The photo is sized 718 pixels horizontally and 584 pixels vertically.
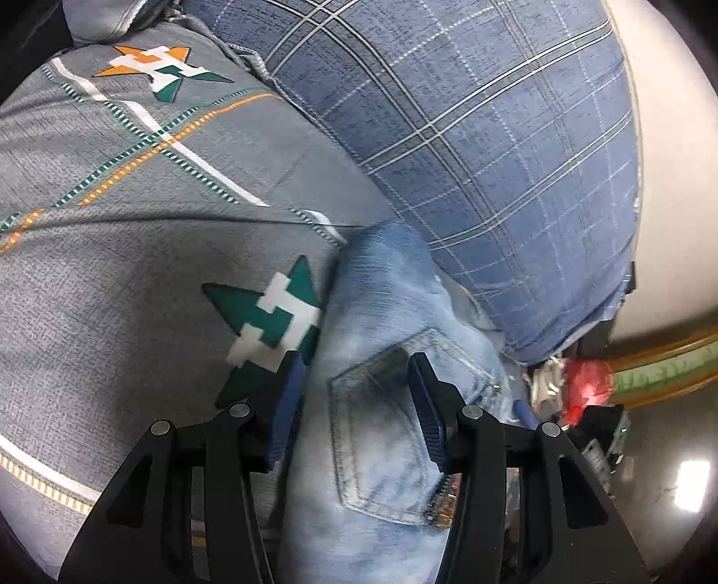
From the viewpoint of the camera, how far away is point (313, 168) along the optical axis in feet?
0.674

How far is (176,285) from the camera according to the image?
0.352 feet

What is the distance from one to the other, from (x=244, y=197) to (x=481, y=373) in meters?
0.172

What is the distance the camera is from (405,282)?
0.486ft

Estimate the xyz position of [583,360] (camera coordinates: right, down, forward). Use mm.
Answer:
(846, 247, 749)

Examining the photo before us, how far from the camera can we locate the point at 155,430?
0.199 ft

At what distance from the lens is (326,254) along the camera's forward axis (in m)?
0.189

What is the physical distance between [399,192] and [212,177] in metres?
0.225

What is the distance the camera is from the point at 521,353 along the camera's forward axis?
66.5 cm

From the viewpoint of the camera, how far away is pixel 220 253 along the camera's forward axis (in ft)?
0.421

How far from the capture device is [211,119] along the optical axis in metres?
0.139

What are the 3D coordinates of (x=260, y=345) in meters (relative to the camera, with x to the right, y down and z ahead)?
(-0.048, 0.026, 0.134)

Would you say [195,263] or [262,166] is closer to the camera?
[195,263]

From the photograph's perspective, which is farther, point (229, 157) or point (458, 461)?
point (229, 157)

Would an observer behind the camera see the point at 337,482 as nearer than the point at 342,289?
Yes

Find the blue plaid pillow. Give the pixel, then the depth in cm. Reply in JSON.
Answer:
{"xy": [493, 157], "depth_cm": 25.8}

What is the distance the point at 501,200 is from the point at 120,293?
1.234 ft

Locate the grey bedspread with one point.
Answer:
(112,279)

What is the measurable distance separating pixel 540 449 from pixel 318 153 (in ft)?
0.808
